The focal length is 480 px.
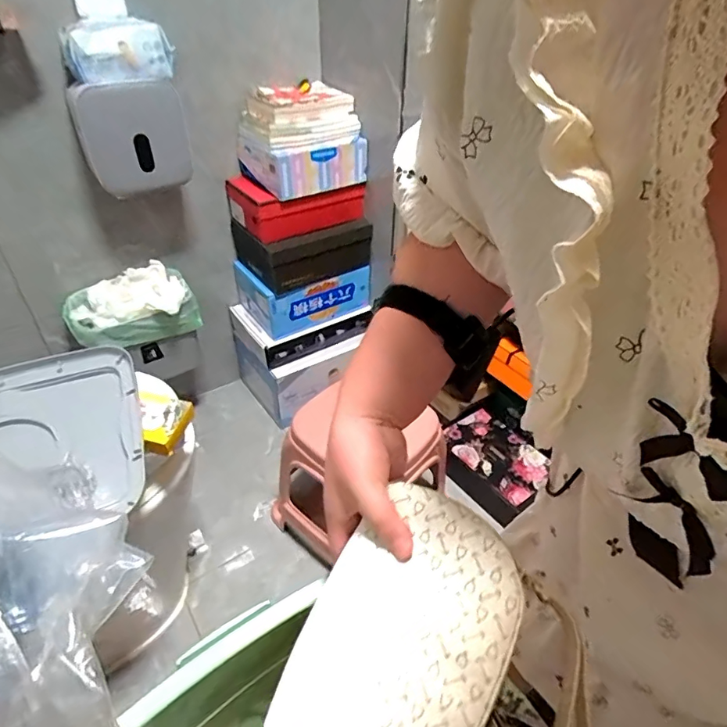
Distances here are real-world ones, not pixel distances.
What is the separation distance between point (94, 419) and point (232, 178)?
79.0cm

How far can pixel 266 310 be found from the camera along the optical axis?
1272 millimetres

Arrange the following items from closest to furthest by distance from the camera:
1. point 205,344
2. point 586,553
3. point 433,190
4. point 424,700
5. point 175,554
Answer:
point 424,700 → point 433,190 → point 586,553 → point 175,554 → point 205,344

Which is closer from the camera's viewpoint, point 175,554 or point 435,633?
point 435,633

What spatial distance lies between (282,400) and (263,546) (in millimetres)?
399

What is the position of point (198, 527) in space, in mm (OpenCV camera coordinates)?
(-400, 398, 1175)

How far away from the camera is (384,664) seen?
302mm

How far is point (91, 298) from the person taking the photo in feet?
3.672

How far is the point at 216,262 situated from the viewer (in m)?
1.458

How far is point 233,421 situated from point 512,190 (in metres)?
1.322

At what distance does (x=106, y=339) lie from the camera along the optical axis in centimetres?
107.9

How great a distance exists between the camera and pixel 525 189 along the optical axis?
227mm

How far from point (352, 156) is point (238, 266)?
42.3cm

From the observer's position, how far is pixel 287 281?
1.257m

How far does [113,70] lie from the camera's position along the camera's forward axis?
2.969ft

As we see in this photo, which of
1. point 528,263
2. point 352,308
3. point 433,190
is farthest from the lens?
point 352,308

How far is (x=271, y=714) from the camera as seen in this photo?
0.306 meters

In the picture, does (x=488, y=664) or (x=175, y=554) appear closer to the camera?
(x=488, y=664)

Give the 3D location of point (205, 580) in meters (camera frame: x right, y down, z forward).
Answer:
(-0.345, 0.473, 1.055)

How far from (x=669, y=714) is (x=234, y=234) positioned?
1.297 m

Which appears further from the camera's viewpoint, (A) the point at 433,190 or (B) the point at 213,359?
(B) the point at 213,359

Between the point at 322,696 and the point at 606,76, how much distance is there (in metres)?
0.358

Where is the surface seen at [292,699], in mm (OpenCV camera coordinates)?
(-45, 213, 307)
